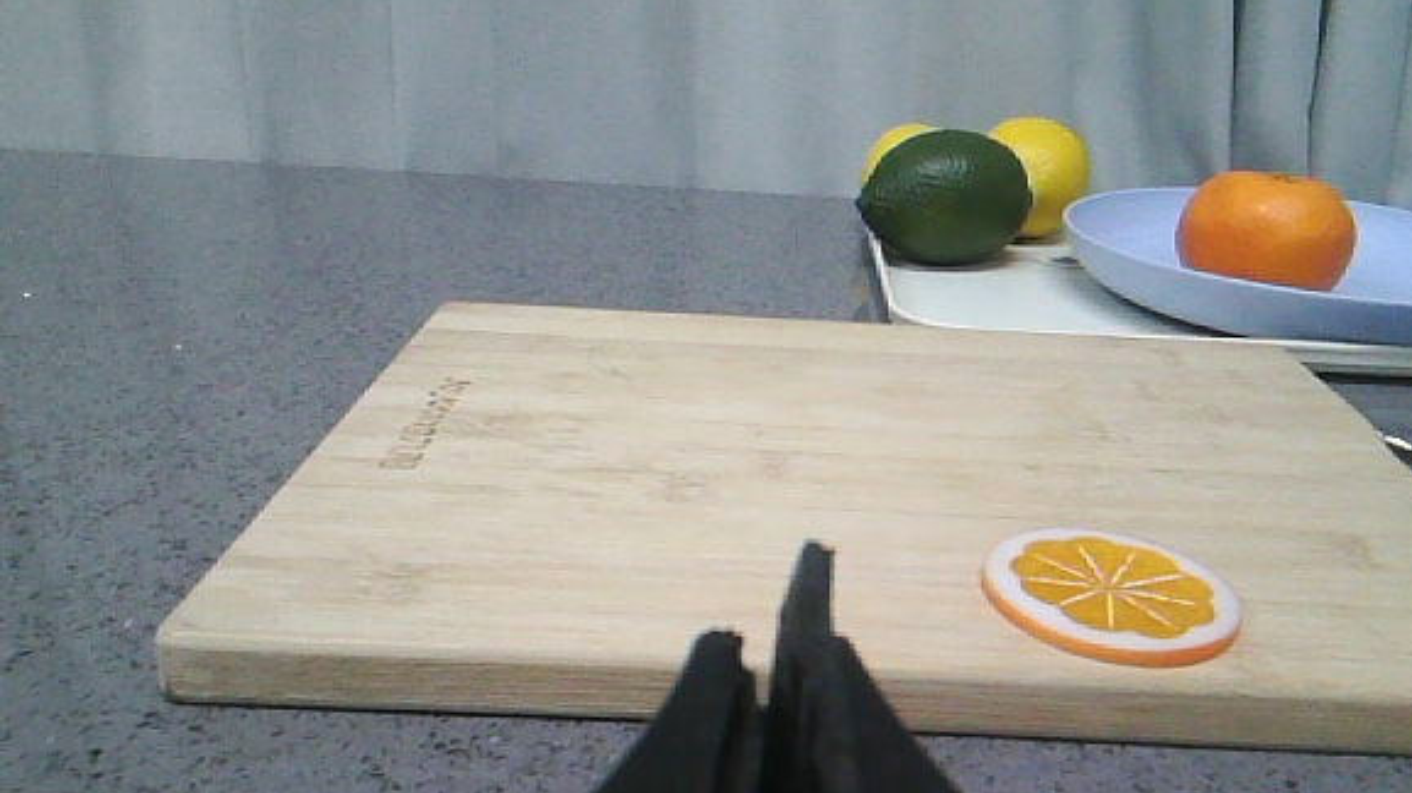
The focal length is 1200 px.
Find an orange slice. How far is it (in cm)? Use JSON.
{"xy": [1112, 598], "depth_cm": 27.9}
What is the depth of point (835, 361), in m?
0.435
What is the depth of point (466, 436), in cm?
35.3
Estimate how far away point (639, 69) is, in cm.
75.3
